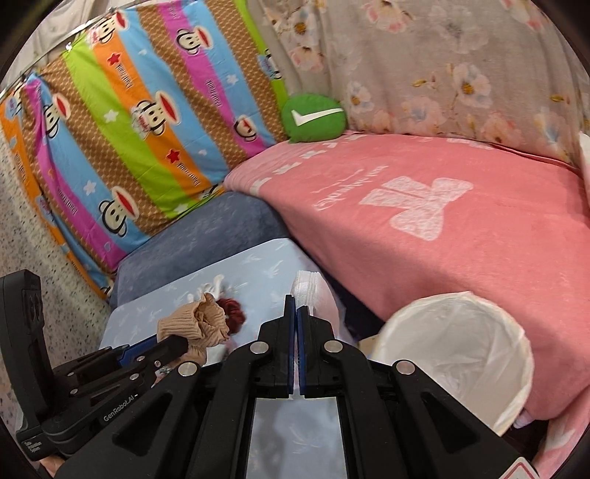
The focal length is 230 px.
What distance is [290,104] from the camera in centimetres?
109.0

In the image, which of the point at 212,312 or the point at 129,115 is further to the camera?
the point at 129,115

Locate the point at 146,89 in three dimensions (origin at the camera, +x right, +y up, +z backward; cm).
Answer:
(-63.1, 67.2, -63.2)

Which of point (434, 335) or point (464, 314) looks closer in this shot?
point (464, 314)

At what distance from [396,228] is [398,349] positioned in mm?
223

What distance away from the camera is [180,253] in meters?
0.736

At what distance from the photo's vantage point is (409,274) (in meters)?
0.382

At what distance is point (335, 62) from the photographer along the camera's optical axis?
82.1 cm

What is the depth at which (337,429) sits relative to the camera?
0.214 m

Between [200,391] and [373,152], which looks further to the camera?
[373,152]

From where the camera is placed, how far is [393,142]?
31.00 inches

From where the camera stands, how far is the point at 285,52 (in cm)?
89.4

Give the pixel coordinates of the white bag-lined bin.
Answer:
(454, 354)

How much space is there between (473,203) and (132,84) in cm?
124.0

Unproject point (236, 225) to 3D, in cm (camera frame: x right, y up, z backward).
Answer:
(-21.3, 8.2, -80.1)

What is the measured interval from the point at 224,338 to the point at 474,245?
405 mm

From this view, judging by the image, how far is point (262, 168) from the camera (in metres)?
0.981

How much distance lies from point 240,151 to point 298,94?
19.26 inches
